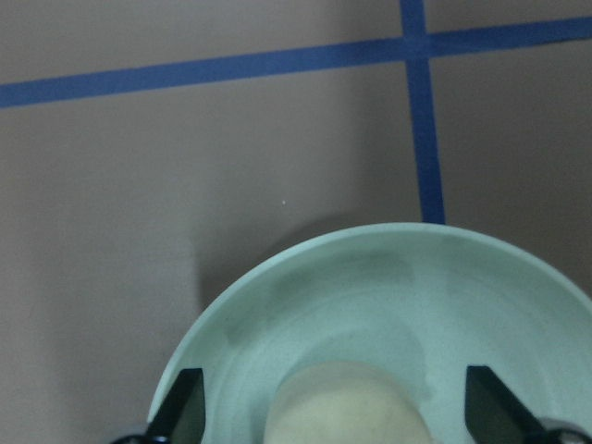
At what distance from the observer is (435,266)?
177 millimetres

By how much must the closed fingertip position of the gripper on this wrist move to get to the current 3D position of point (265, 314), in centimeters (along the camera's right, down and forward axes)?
(-2.6, -2.0, 1.8)

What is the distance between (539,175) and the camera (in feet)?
0.604

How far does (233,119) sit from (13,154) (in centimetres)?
9.7

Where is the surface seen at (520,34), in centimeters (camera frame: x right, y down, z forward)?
(9.3, -7.9, 18.1)

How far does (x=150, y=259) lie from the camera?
187mm

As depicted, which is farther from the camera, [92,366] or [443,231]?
[92,366]

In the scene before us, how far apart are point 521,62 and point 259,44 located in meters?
0.111

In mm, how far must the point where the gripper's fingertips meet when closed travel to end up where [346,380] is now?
20

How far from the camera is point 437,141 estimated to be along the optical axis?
0.601 feet

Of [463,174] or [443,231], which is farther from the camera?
[463,174]

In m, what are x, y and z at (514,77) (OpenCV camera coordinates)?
(0.091, -0.061, 0.182)

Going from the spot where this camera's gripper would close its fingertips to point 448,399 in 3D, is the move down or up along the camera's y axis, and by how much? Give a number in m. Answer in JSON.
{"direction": "down", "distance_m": 0.020}

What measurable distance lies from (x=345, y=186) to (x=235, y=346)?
8.2 centimetres

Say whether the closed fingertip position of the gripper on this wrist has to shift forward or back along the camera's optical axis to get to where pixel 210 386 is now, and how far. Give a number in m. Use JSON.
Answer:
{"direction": "forward", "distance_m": 0.019}

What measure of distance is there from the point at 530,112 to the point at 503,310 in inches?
3.35

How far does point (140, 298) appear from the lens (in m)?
0.188

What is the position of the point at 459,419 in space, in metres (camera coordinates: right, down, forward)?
(0.070, 0.088, 0.189)

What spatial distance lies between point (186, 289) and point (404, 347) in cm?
9.8

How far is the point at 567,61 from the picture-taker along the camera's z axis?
0.181 metres

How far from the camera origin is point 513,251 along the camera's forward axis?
162mm

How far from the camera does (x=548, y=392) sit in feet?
0.604

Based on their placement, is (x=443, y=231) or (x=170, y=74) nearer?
(x=443, y=231)

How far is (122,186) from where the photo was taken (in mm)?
185

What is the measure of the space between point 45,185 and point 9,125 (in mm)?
30
